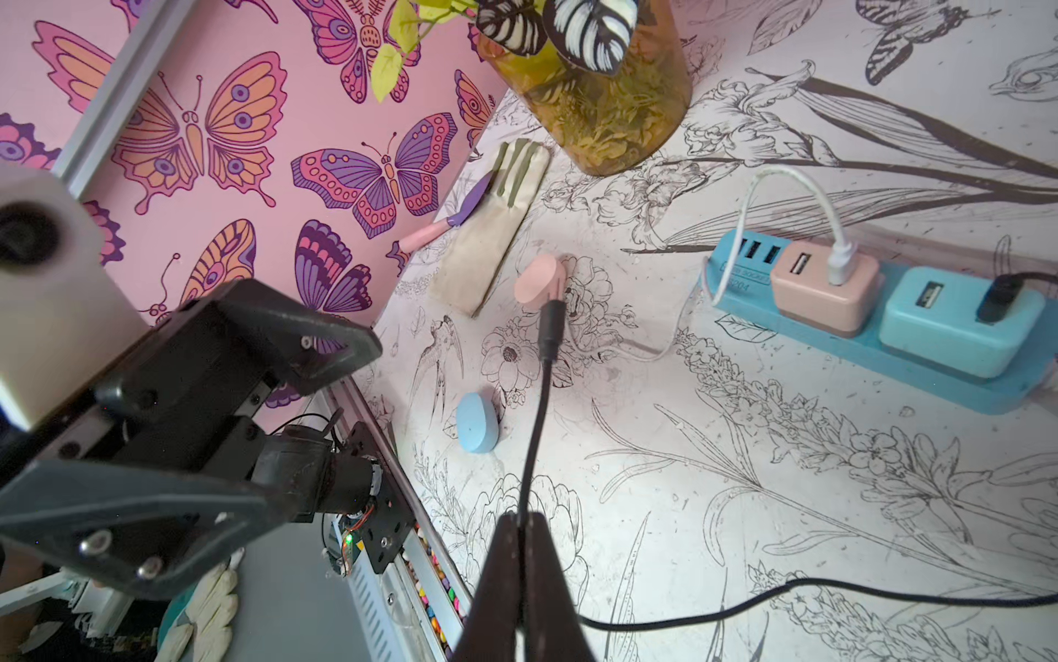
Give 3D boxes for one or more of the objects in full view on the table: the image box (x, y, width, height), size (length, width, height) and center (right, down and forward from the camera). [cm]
light blue round object: [456, 392, 42, 61], [5.4, 4.2, 2.5], [-5.0, 9.1, 38.7] cm
pink round plug: [515, 254, 51, 56], [5.7, 3.8, 2.5], [1.7, -4.6, 40.2] cm

